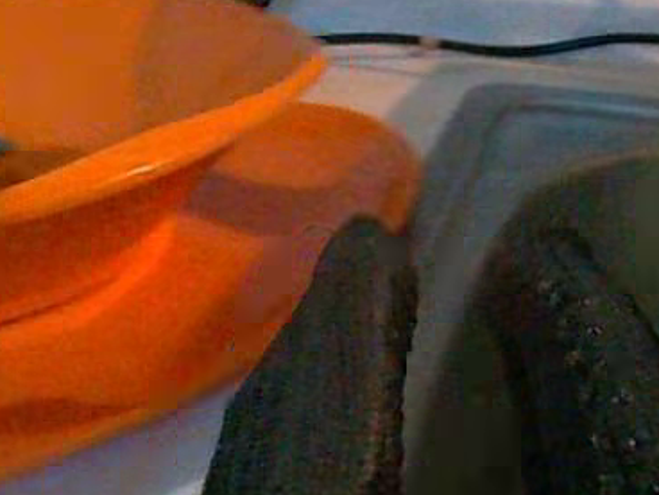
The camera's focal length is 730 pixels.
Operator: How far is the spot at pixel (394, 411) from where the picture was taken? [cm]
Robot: approx. 7 centimeters
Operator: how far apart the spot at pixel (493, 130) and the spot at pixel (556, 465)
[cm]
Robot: approx. 25 centimeters
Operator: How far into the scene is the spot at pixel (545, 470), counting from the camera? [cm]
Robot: approx. 7 centimeters
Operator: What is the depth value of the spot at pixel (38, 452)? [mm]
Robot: approx. 151 millimeters
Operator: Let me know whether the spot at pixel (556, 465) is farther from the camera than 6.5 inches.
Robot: no
